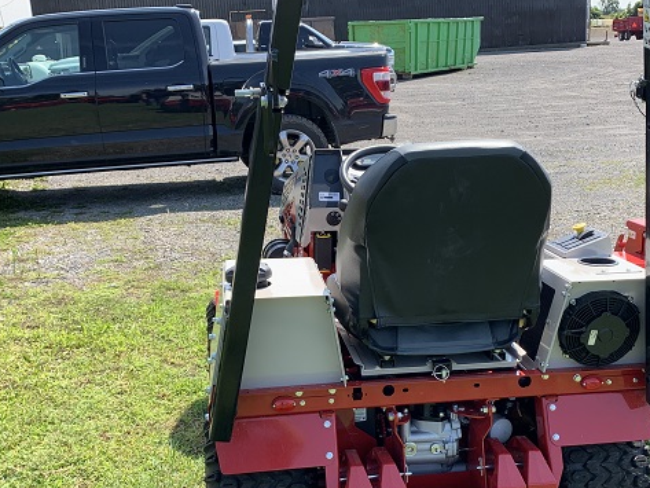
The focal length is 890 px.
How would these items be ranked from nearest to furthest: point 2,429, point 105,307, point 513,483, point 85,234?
point 513,483, point 2,429, point 105,307, point 85,234

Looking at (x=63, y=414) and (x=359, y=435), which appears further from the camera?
(x=63, y=414)

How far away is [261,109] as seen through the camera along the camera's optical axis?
87.1 inches

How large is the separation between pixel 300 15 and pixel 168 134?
747 cm

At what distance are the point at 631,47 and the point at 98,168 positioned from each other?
90.2ft

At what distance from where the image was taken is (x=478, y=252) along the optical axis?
2.58m

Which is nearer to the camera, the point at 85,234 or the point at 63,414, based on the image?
the point at 63,414

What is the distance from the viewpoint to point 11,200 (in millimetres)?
10468

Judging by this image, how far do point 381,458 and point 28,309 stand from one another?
4028 mm

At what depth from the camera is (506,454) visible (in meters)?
2.89

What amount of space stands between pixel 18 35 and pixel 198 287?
4.11m

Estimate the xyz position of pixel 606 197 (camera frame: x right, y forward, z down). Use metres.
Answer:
(2.84, 8.93, -0.47)

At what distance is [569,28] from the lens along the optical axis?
122 feet

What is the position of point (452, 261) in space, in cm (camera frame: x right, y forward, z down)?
(37, 259, 5)

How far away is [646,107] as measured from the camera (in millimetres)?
2387

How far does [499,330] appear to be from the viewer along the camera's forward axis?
9.21ft

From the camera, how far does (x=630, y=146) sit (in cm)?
1197

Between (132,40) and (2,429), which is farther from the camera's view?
(132,40)

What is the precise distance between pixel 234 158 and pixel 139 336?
442 centimetres

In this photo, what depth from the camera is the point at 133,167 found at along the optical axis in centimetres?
953

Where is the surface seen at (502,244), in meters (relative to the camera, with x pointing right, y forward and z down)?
(0.51, 2.58, 0.00)

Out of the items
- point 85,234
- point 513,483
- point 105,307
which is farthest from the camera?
point 85,234

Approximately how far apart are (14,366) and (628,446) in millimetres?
3607
